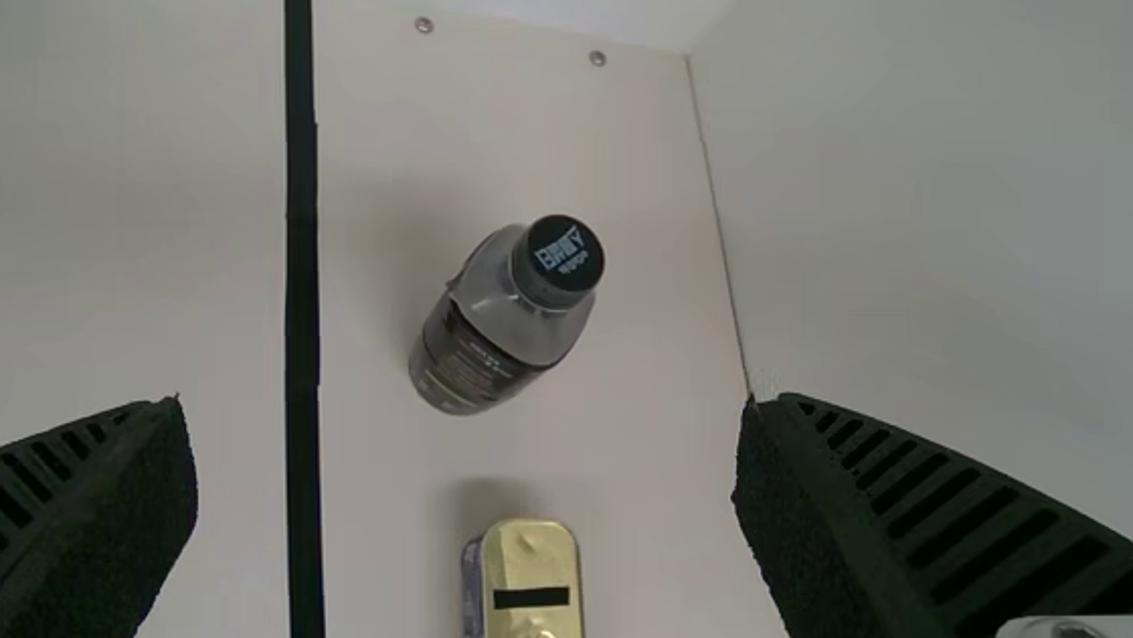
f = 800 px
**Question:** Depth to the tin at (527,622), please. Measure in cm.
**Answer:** Its depth is about 41.6 cm.

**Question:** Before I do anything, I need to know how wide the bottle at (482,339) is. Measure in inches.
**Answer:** About 2.6 in, judging by the image.

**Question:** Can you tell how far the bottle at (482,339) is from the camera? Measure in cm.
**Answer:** Approximately 38.2 cm.

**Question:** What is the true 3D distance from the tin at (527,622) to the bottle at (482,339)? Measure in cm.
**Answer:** 15.2 cm

